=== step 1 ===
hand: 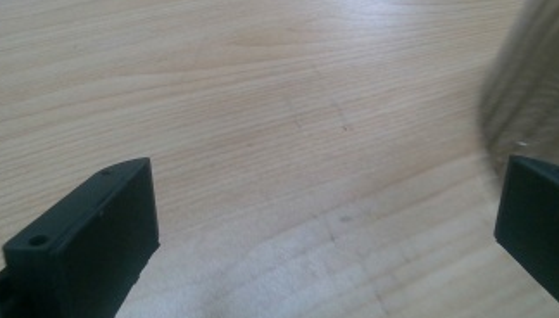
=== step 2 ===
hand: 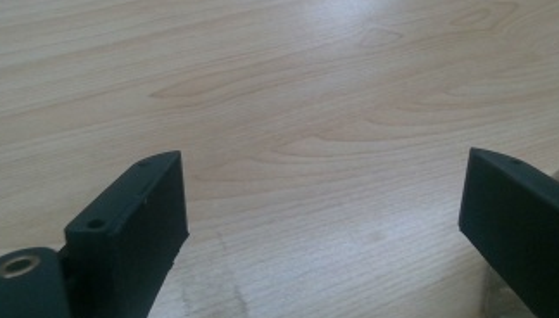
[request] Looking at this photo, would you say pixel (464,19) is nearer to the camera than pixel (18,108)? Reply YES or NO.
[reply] NO
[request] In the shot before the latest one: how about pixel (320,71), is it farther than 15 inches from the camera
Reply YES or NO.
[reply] NO
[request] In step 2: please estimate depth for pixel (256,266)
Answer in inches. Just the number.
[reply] 6.2
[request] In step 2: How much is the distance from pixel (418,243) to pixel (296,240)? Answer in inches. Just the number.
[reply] 2.1
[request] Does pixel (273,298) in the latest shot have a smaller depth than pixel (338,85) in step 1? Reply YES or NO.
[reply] YES
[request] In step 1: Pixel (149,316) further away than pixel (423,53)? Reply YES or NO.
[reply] NO
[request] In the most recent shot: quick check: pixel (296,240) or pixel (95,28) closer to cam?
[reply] pixel (296,240)
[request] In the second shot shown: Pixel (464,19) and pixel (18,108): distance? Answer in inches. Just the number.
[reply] 10.6
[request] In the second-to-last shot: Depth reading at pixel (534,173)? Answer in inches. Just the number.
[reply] 3.3
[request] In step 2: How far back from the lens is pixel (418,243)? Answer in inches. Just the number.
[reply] 6.5
